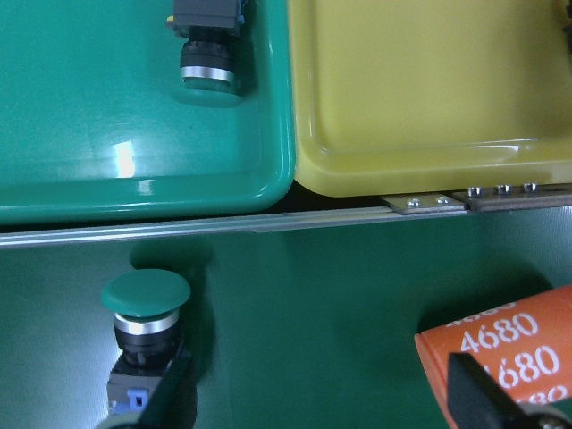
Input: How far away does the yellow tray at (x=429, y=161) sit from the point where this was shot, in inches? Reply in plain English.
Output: Along the camera's viewing axis, the yellow tray at (x=429, y=161) is 9.6 in out.
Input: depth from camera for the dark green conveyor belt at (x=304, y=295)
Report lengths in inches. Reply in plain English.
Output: The scene depth at the dark green conveyor belt at (x=304, y=295) is 9.6 in.
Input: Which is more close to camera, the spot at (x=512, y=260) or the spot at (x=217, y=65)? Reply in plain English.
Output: The nearer to the camera, of the spot at (x=512, y=260) and the spot at (x=217, y=65), is the spot at (x=217, y=65).
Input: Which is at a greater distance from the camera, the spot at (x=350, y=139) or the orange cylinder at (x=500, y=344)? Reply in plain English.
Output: Of the spot at (x=350, y=139) and the orange cylinder at (x=500, y=344), the camera is farther from the spot at (x=350, y=139).
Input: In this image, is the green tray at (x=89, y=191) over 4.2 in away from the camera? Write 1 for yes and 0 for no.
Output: 1
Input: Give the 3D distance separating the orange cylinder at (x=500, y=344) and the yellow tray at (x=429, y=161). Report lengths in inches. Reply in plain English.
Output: The vector from the orange cylinder at (x=500, y=344) to the yellow tray at (x=429, y=161) has a length of 4.3 in.
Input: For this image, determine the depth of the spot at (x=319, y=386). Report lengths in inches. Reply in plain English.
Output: Looking through the camera, the spot at (x=319, y=386) is about 10.1 in away.
